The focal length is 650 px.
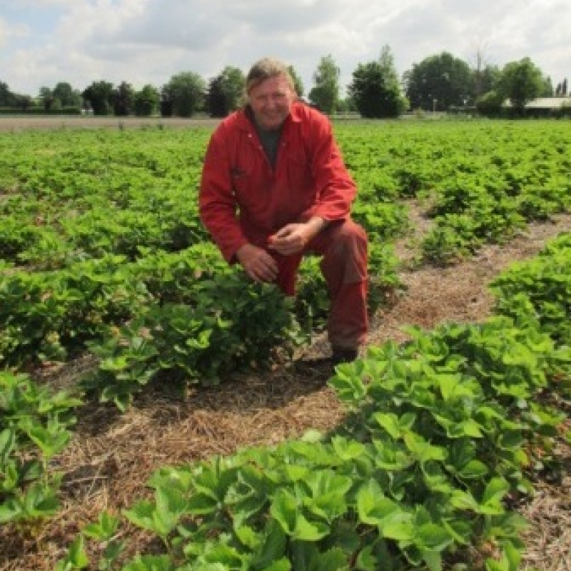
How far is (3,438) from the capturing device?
2.42 meters

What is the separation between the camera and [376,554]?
1976 millimetres

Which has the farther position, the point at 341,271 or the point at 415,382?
the point at 341,271

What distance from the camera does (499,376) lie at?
2.74 metres

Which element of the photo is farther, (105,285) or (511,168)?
(511,168)

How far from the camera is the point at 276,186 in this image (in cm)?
403

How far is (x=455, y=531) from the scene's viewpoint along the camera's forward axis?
6.79 ft

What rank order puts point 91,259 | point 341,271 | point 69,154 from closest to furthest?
point 341,271, point 91,259, point 69,154

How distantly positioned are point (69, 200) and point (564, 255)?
777 cm

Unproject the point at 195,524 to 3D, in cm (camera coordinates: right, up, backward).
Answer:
(-29, -77, -211)

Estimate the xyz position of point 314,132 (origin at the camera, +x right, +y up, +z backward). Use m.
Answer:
(0.18, 0.94, -4.03)

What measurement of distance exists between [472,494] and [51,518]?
163cm

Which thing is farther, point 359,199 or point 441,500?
point 359,199

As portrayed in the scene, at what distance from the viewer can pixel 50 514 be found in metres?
2.30

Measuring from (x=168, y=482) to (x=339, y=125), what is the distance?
38.1m

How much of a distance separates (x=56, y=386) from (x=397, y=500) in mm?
2414

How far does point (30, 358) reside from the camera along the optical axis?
160 inches

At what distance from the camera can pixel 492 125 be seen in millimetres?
33625

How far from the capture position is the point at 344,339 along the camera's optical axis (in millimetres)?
3973

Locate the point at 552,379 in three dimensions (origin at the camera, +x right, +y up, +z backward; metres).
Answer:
(1.42, -0.50, -3.48)

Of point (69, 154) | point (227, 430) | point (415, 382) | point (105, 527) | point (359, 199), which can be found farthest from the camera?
point (69, 154)

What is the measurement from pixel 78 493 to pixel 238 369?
52.3 inches

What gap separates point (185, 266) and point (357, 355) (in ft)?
4.58
